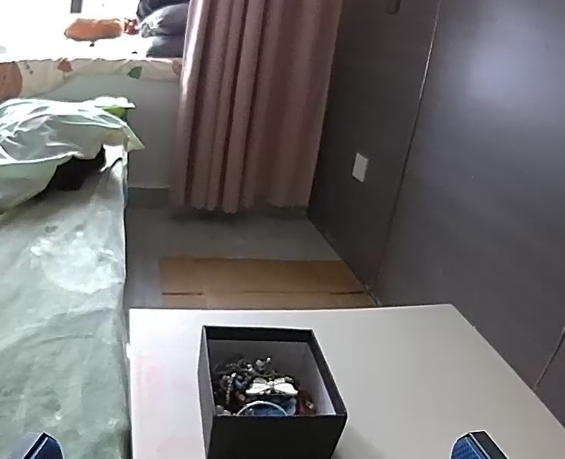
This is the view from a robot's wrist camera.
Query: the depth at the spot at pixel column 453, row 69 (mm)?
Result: 1120 mm from the camera.
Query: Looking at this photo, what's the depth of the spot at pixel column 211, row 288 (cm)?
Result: Approximately 139.1 cm.
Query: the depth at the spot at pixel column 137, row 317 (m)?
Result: Estimated at 0.472 m.
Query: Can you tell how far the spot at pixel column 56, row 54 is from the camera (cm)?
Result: Somewhere near 158.9 cm.
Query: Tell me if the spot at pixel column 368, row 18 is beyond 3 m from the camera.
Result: Nope.
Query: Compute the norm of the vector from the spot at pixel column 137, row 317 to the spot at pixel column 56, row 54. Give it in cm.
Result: The distance is about 155.2 cm.
